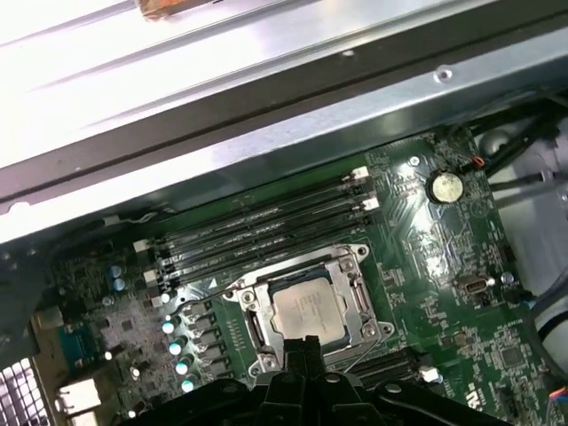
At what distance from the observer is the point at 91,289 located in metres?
0.242

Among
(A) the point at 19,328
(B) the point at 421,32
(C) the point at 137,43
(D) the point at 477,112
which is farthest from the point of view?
(C) the point at 137,43

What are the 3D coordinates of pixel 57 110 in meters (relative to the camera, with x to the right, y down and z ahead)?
(-0.173, -0.082, 0.268)

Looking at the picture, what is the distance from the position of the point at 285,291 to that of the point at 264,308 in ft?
0.058

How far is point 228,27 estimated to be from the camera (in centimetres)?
26.4

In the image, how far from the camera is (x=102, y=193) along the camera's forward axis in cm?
9.1

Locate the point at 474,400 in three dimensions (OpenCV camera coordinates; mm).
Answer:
(131, 125, 237)

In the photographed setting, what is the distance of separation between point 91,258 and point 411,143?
23.2 cm

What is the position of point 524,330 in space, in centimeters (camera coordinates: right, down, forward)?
(16.4, 7.7, 23.5)

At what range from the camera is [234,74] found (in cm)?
26.8

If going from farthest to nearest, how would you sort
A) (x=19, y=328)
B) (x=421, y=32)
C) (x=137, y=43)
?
(x=137, y=43) > (x=19, y=328) > (x=421, y=32)

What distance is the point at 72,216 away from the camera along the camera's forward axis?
0.091 meters

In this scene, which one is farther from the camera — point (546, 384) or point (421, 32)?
point (546, 384)

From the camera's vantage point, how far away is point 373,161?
237 millimetres

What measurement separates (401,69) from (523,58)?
31mm

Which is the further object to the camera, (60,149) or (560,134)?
(560,134)

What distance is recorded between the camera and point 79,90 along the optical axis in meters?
0.267

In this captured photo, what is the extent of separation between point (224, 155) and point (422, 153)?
0.185 metres

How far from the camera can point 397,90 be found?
8.8 centimetres

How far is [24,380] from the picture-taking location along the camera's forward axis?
19.7cm

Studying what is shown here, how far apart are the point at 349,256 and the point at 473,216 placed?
0.089m

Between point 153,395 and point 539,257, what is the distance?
28.8 cm

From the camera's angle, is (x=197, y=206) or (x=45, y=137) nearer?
(x=197, y=206)
